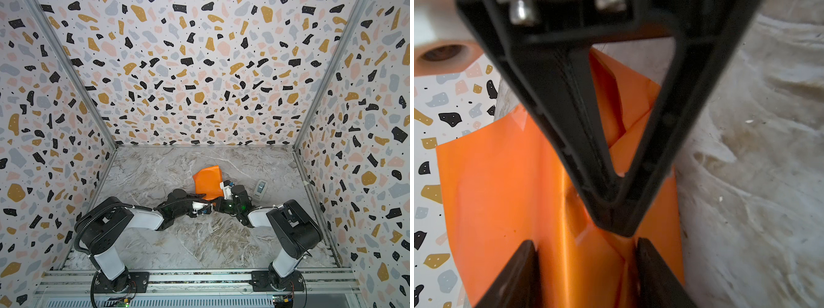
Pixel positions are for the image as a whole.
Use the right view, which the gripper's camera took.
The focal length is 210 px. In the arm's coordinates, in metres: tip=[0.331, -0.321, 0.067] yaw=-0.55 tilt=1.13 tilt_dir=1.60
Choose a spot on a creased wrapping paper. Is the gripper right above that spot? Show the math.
Creased wrapping paper: at (502, 197)
Going straight down, the gripper lands at: (657, 243)
Gap right in the image ~ -0.051 m
Gap up in the image ~ 0.025 m
Image right, in the arm's axes = (cos(yaw), sin(yaw)) = (cos(-0.55), sin(-0.55)) = (0.853, -0.523)
Image up, in the arm's axes = (-sin(yaw), cos(yaw)) = (0.523, 0.853)
Move = gap right * image right + gap up * image up = -0.051 * (0.853, -0.523) + 0.025 * (0.523, 0.853) = (-0.030, 0.048) m
Goal = tip + move = (0.331, -0.321) + (-0.030, 0.048) = (0.301, -0.273) m
Length of the move = sqrt((-0.030)**2 + 0.048**2) = 0.057 m
Lined up (within 0.02 m)? 0.057 >= 0.02, so no
